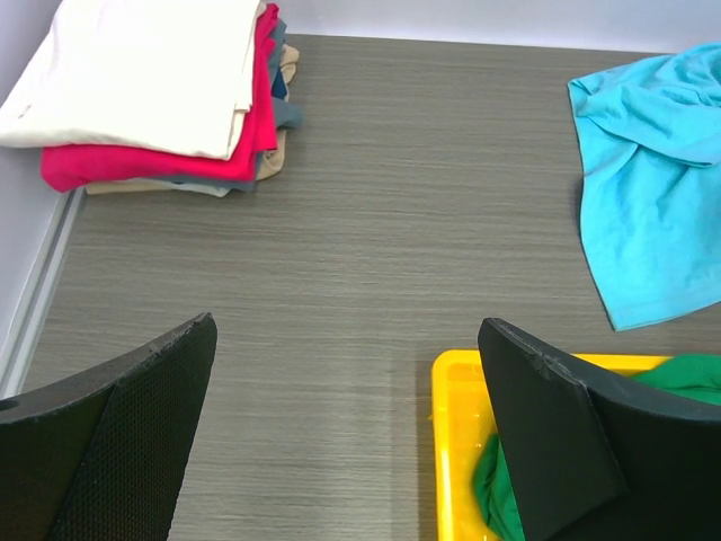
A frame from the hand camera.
Does the end effector need a leftward or rightward shift to align with the yellow tray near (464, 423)?
A. left
B. right
Answer: B
Depth to the yellow tray, please.
A. 20 centimetres
B. 10 centimetres
C. 80 centimetres
D. 40 centimetres
Answer: D
